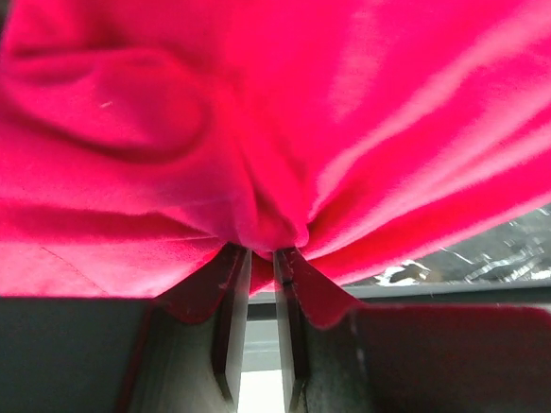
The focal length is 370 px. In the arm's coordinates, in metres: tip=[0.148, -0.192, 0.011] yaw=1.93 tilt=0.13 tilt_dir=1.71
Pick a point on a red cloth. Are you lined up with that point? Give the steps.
Red cloth: at (359, 112)
Spot straight below the gripper: (260, 237)
Gap right in the image ≈ 0.029 m
Gap up in the image ≈ 0.060 m
Image right, in the arm's axes = (cos(yaw), sin(yaw)) = (cos(1.93), sin(1.93)) = (-0.352, 0.936)
Image up, in the arm's axes = (-sin(yaw), cos(yaw)) = (-0.936, -0.352)
Move = gap right × image right + gap up × image up = 0.029 × (-0.352, 0.936) + 0.060 × (-0.936, -0.352) = (-0.066, 0.006) m
Target = tip + move = (0.148, -0.192) + (-0.066, 0.006) = (0.082, -0.186) m
Distance to move = √((-0.066)² + 0.006²) = 0.066 m
Lined up (within 0.02 m)? 0.066 ≥ 0.02, so no
